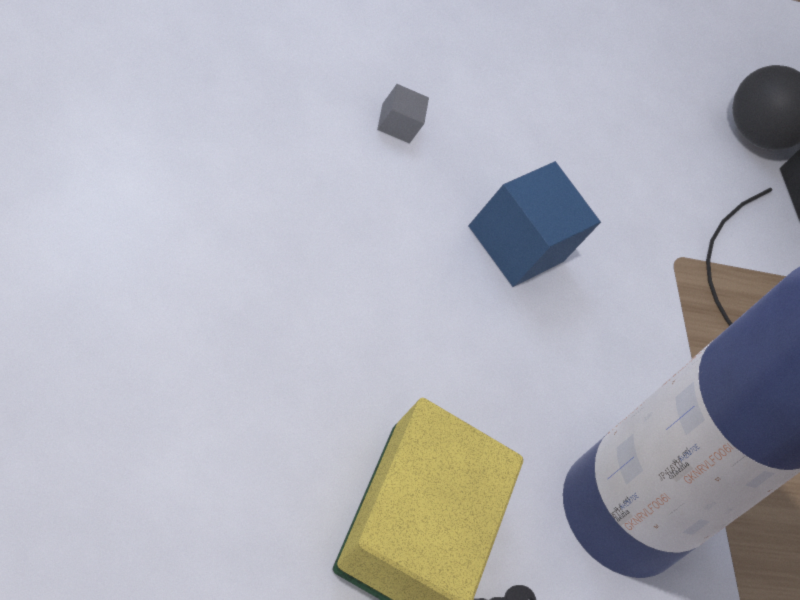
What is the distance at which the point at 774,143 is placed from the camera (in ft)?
4.459

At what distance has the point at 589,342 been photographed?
121.4 cm

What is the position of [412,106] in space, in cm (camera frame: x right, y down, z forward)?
(0.8, -12.9, 122.1)

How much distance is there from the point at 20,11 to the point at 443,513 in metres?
0.415

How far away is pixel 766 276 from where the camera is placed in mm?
1321

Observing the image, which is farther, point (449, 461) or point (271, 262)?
point (271, 262)

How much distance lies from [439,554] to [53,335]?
0.251 m

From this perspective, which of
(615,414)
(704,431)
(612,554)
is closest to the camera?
(704,431)

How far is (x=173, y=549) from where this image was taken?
39.49 inches

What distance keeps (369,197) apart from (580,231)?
13.9cm

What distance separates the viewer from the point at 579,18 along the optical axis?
1.379 metres

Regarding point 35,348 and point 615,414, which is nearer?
point 35,348

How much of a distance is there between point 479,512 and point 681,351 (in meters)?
0.257

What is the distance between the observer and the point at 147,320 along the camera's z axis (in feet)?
3.518

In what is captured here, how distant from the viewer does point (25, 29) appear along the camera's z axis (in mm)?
1144

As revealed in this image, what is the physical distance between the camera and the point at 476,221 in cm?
121.3

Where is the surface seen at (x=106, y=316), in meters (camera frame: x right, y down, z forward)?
(-0.170, 0.010, 1.062)
